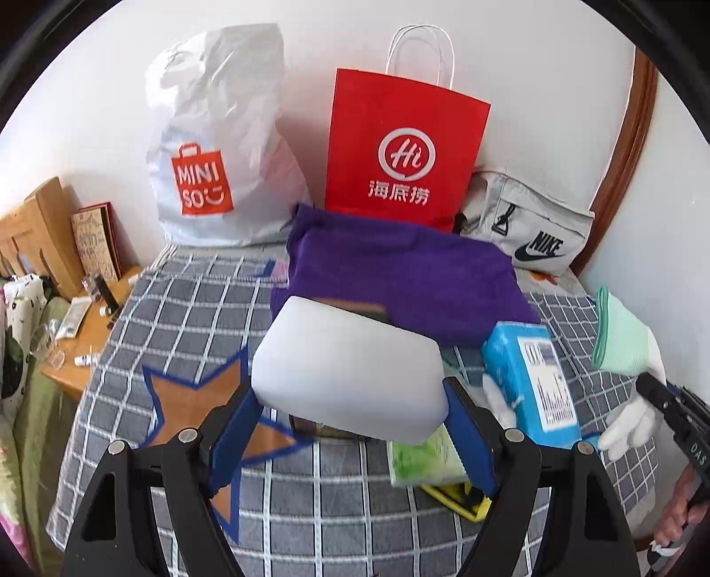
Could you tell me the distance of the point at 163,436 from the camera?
0.656ft

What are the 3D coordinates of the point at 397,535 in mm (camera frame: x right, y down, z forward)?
(41, 199, 175)

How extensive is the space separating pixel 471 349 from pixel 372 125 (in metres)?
0.332

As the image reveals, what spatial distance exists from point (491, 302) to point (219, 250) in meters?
0.431

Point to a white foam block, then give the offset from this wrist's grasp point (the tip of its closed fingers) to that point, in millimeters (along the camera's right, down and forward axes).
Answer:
[350, 377], offset (0, -9, -30)

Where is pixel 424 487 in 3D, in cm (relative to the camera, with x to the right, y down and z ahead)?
(6.5, 15.7, 19.6)

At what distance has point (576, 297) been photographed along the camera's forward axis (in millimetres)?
454

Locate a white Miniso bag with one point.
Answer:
(213, 146)

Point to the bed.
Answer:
(133, 337)

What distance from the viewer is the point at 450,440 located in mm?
191

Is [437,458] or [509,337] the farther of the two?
[509,337]

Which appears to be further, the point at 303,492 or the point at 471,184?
the point at 471,184

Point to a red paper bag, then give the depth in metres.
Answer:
[399,151], 0.346 metres

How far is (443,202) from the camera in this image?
1.340 feet

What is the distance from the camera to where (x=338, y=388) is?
0.097 meters

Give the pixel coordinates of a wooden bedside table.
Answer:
(74, 351)

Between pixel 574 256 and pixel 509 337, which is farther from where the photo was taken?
pixel 574 256

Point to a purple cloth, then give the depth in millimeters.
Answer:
(399, 270), 402 millimeters

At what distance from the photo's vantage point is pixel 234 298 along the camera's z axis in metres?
0.331

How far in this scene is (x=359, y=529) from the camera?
177mm

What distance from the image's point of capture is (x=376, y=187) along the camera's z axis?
393mm

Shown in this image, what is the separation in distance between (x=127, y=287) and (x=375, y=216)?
0.628 metres

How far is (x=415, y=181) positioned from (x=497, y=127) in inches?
10.10
